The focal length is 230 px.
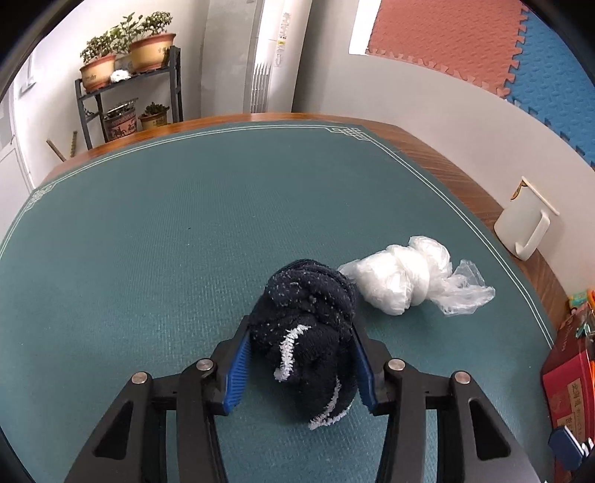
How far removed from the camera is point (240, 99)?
846 mm

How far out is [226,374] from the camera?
7.0 cm

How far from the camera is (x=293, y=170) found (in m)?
0.251

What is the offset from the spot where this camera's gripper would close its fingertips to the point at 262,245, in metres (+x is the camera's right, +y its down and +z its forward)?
(-0.029, -0.047, 0.039)

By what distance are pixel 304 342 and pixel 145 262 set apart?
5.35 inches

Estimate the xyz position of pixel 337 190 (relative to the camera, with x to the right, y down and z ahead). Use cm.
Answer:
(3.8, -7.5, 23.4)

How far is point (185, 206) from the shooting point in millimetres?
190

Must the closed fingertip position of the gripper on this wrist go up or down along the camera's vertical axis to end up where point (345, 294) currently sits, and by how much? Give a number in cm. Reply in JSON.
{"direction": "up", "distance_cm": 2.0}

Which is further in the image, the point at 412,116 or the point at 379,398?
the point at 412,116

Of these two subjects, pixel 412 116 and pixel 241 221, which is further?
pixel 412 116

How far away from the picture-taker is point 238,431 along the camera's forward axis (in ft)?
0.287

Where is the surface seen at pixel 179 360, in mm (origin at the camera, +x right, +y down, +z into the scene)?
(-68, 55, 106)

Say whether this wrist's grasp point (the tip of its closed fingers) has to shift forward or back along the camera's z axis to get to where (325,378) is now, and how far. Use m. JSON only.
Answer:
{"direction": "back", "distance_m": 0.045}

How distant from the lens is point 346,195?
0.230 meters

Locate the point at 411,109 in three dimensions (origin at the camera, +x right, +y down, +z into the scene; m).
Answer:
(0.323, -0.443, 0.503)

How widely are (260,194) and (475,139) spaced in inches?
20.16

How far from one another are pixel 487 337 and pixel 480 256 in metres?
0.108

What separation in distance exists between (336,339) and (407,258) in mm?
72

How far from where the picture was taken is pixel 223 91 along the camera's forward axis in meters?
0.860

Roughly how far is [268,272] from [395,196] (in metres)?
0.185

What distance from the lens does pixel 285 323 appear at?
9.0 cm

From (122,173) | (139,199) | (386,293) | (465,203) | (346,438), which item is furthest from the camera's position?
(465,203)

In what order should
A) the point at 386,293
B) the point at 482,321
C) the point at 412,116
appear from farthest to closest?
the point at 412,116
the point at 482,321
the point at 386,293

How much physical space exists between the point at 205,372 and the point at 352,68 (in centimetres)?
103.0

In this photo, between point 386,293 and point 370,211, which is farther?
point 370,211

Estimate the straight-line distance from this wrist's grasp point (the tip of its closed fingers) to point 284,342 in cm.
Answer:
4.5

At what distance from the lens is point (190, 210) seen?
18.6 centimetres
